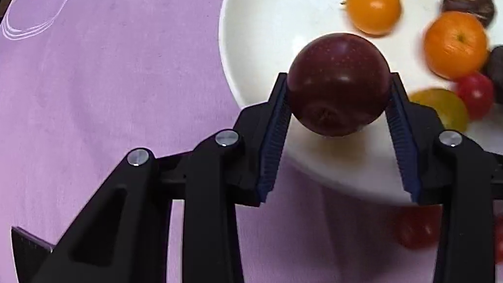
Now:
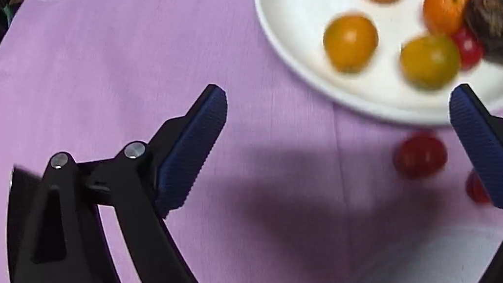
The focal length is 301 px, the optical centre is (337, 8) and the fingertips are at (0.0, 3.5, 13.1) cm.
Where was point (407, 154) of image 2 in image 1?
[405, 227]
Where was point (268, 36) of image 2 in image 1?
[237, 86]
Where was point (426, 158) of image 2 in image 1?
[427, 230]
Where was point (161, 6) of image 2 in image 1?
[125, 46]
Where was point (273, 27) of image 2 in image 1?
[242, 72]
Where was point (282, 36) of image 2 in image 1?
[255, 82]
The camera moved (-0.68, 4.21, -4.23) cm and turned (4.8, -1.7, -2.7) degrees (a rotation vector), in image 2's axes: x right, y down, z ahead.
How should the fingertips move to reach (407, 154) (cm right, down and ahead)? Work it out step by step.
Same point in image 1: (405, 227)
Lens distortion: too large to triangulate
Depth by eye ~ 15.1 cm
Right of the camera ~ 3.9 cm
Down from the camera ~ 8.2 cm
Offset = (right, down, depth) - fingertips = (3.9, 8.2, 15.1) - (0.0, 3.5, 13.1) = (3.9, 4.7, 2.0) cm
Between the fingers? no
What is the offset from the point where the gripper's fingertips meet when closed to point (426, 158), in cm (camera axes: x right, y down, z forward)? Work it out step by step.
Same point in image 1: (427, 230)
Lens distortion: too large to triangulate
Depth by eye ~ 14.7 cm
Right of the camera ~ 5.0 cm
Down from the camera ~ 8.3 cm
Offset = (right, down, depth) - fingertips = (5.0, 8.3, 14.7) - (0.0, 3.5, 13.1) = (5.0, 4.8, 1.6) cm
Between the fingers? no
